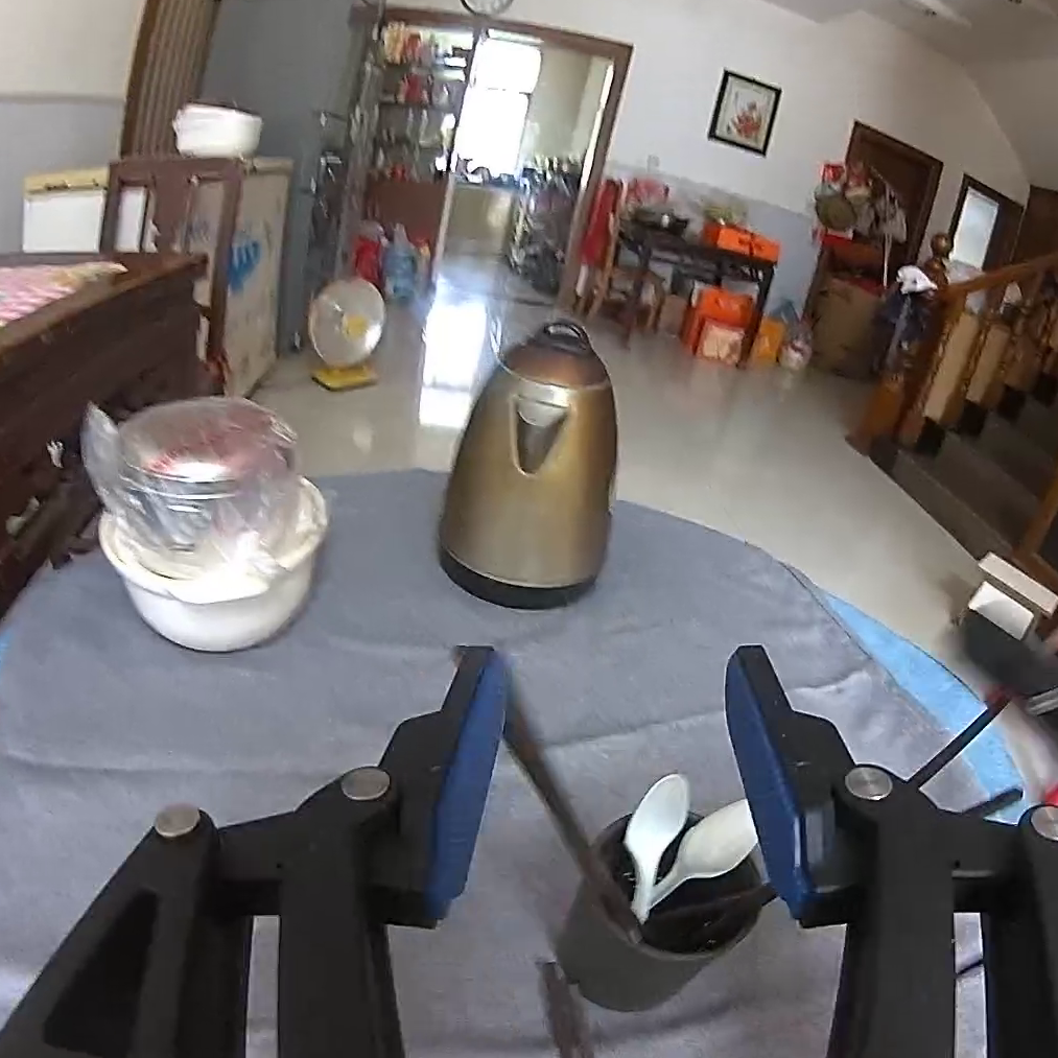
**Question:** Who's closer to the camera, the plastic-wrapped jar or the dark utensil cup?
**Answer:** dark utensil cup

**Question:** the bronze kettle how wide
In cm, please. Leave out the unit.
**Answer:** 13.4

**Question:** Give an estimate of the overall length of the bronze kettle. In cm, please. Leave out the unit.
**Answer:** 24.0

